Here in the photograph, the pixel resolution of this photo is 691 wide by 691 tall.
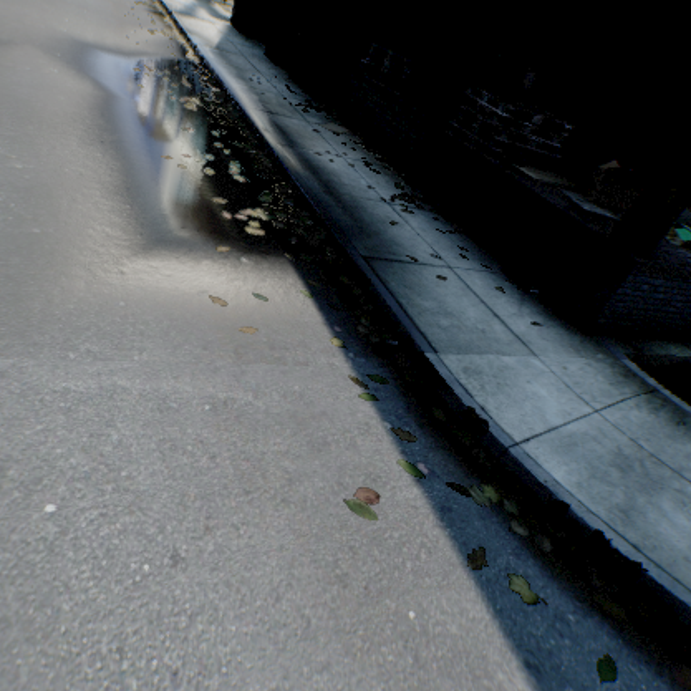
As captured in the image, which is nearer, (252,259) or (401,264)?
(252,259)

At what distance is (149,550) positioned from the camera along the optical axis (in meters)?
2.79

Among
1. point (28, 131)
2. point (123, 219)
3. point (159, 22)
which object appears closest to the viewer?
point (123, 219)

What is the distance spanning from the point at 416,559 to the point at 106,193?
4.98m

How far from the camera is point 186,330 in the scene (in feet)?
14.3

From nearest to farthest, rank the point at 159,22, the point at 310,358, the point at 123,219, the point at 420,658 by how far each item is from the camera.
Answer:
the point at 420,658, the point at 310,358, the point at 123,219, the point at 159,22

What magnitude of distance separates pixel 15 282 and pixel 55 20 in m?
11.0

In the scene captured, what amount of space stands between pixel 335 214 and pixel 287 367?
330 centimetres

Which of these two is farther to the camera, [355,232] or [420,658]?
[355,232]

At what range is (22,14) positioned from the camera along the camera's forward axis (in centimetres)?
1092

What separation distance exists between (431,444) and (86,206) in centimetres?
424

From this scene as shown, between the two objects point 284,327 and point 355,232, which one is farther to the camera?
point 355,232

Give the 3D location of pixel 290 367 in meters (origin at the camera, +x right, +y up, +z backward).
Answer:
(-0.48, -0.18, -4.48)

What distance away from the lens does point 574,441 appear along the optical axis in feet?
15.7

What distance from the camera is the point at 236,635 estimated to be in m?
2.64

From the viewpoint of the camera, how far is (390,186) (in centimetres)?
903

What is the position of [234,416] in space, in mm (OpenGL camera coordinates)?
(-813, -509, -3788)

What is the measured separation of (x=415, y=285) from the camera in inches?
243

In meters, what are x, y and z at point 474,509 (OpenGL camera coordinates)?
(0.91, -1.17, -3.97)

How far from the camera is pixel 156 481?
3130mm

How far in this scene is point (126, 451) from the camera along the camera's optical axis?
3.21 metres

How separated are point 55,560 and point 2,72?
27.5 feet

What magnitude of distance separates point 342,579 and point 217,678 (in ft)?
2.91
